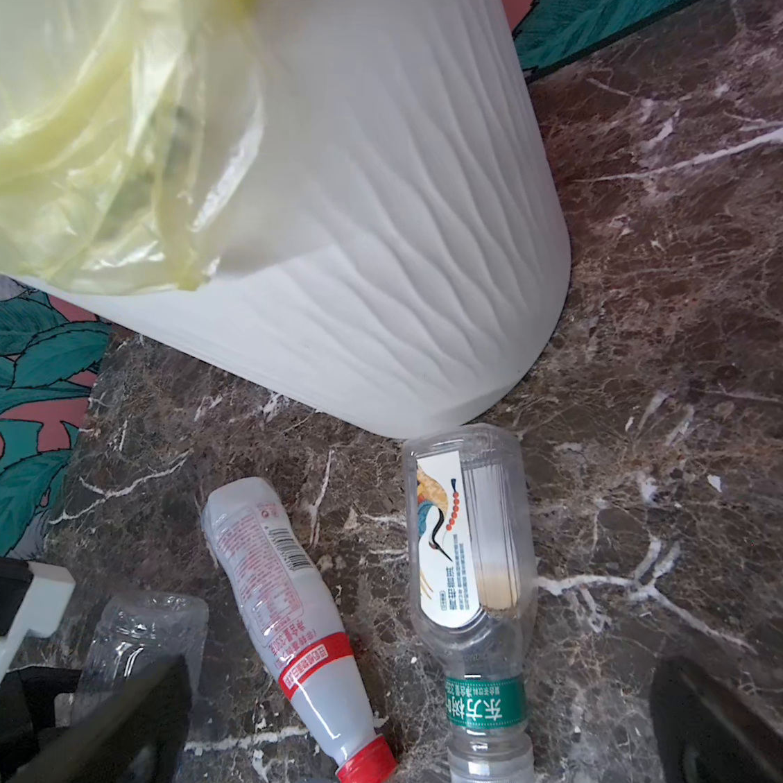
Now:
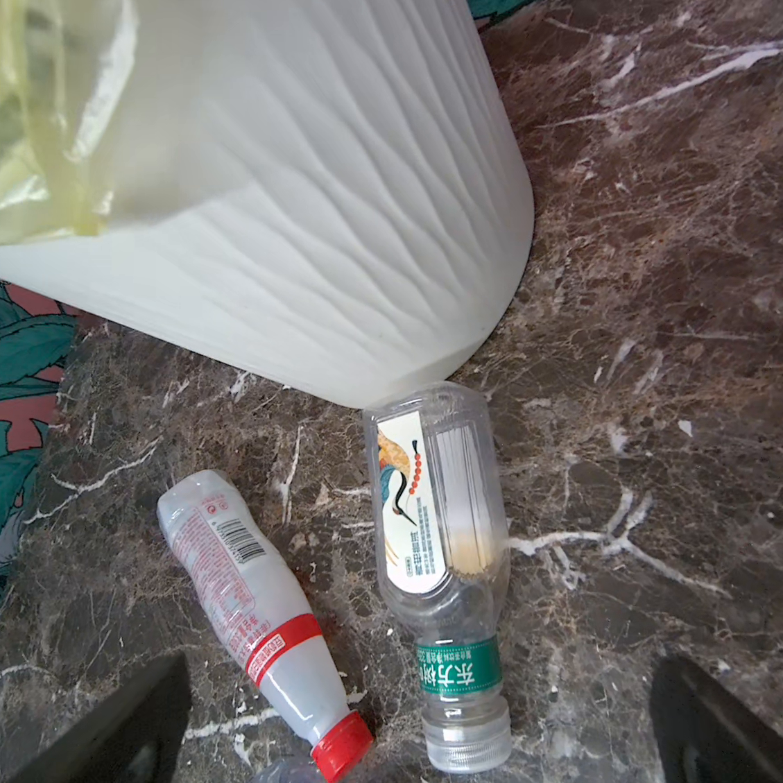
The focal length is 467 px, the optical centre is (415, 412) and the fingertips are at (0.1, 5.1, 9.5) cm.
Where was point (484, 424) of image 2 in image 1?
[516, 464]
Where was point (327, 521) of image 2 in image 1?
[354, 545]
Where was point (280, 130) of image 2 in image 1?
[362, 200]
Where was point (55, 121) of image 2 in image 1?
[181, 197]
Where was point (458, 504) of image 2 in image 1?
[491, 542]
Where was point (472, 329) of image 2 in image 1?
[509, 371]
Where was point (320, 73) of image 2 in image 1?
[401, 152]
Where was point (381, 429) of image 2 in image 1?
[421, 465]
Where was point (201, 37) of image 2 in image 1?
[307, 125]
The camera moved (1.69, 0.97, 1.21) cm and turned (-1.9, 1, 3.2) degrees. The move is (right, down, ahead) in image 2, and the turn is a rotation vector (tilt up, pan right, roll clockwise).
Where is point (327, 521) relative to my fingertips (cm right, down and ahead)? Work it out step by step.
In image 1: (354, 545)
Lens distortion: small
With the camera's turn undone = (354, 545) rotated by (1.9, -1, -3.2) degrees = (353, 532)
Disparity in x = 353 − 327 = 26 px
Pixels from centre = 353 − 415 = -62 px
Depth = (focal length × move right − pixels from centre × move ahead) ÷ disparity = (467 × 1.69 − (-62) × 1.21) ÷ 26 = (789.23 − (-75.02)) ÷ 26 = 864.25 ÷ 26 = 33.2 cm
Right of the camera ≈ -6.3 cm
Down from the camera ≈ 7.2 cm
From the fingertips = (right, down, depth) − fingertips = (-6.3, 7.2, 33.2) − (0.1, 5.1, 9.5) = (-6.4, 2.1, 23.7) cm
Would the fingertips close on that exact spot? no
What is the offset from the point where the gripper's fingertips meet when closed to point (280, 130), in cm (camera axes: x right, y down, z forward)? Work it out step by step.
In image 1: (362, 200)
Lens distortion: small
With the camera's turn undone = (362, 200) rotated by (1.9, -1, -3.2) degrees = (340, 184)
Disparity in x = 340 − 280 = 60 px
Pixels from centre = 340 − 415 = -75 px
Depth = (focal length × move right − pixels from centre × move ahead) ÷ disparity = (467 × 1.69 − (-75) × 1.21) ÷ 60 = (789.23 − (-90.75)) ÷ 60 = 879.98 ÷ 60 = 14.7 cm
Right of the camera ≈ -4.3 cm
Down from the camera ≈ -8.3 cm
From the fingertips = (right, down, depth) − fingertips = (-4.3, -8.3, 14.7) − (0.1, 5.1, 9.5) = (-4.4, -13.4, 5.2) cm
Would the fingertips close on that exact spot? no
